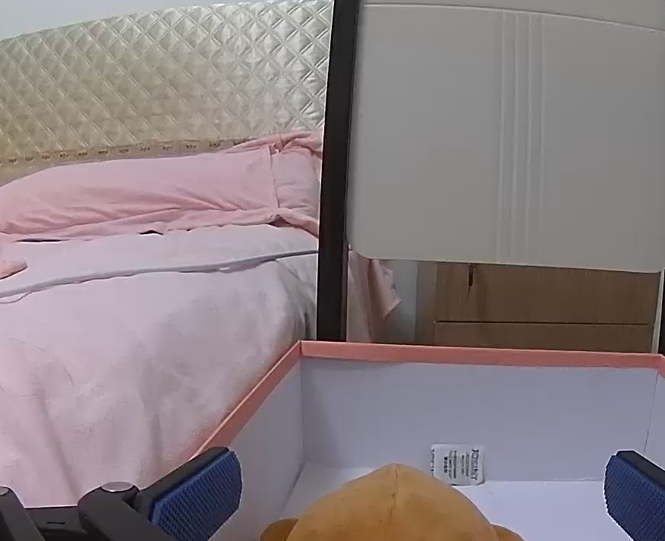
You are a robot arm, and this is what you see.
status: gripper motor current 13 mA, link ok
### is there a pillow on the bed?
Yes, a pink one.

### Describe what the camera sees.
The gripper is over an open box with a pink rim and white inside, and an orange-brown plush toy is right at the bottom of the view. Behind it there's a bed with pink bedding and a quilted headboard on the left, and a pale panel with a dark edge on the right.

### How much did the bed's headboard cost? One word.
Unknown

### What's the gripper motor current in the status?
The gripper motor current is 13 mA.

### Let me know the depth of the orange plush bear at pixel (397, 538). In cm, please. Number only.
24.2

